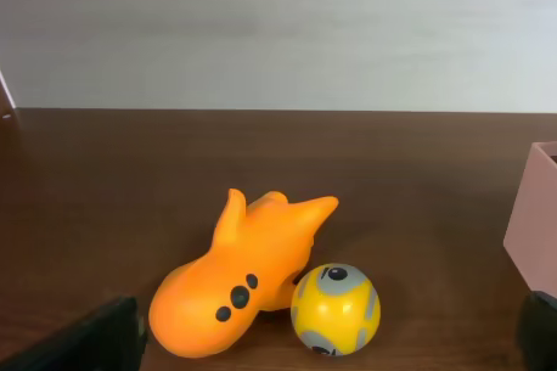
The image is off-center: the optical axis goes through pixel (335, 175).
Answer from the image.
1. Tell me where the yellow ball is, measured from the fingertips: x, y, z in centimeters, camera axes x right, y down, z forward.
(0.1, 4.5, 13.9)
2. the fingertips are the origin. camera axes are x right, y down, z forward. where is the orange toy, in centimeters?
(-6.3, 3.5, 15.4)
